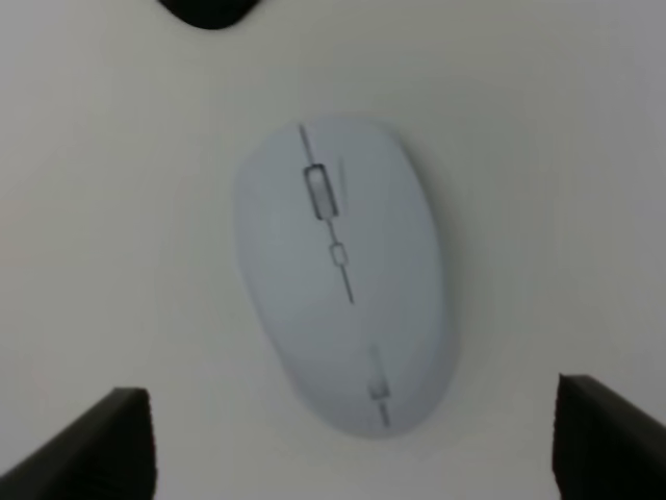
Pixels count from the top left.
the mouse at (339, 275) depth from viewpoint - 18.6 cm
the grey scroll wheel at (317, 194) depth estimate - 18.7 cm
spatial distance the grey scroll wheel at (317, 194) to the mouse at (339, 275) - 2.5 cm
